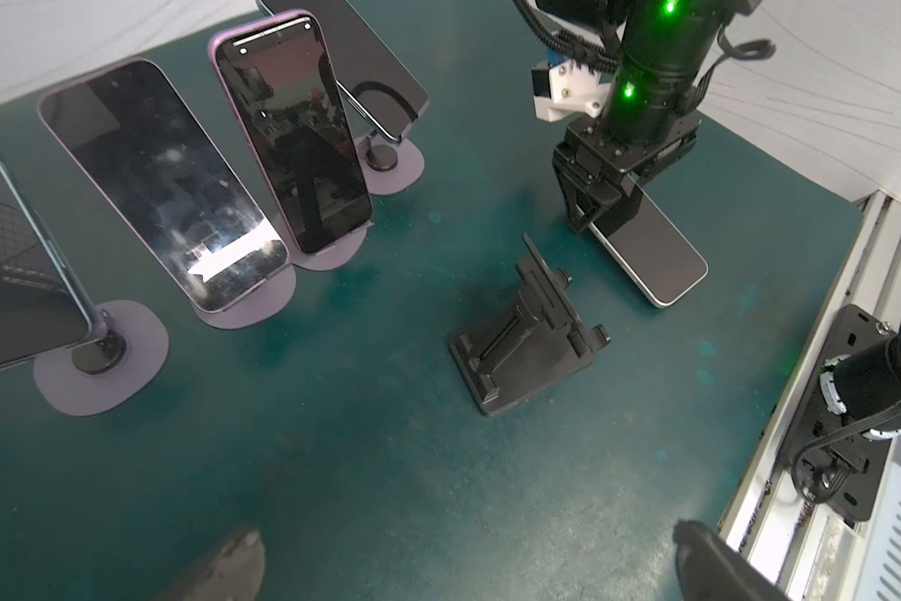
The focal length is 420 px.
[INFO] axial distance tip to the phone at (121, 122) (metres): 0.22
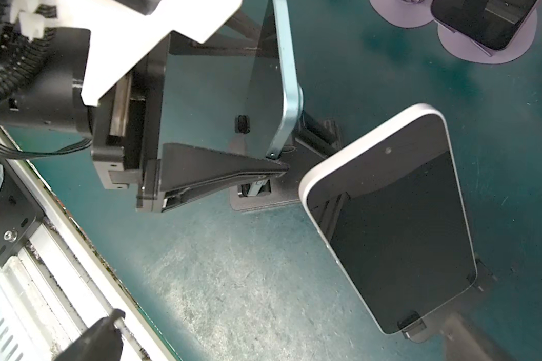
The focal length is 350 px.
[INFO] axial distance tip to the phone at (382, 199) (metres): 0.07
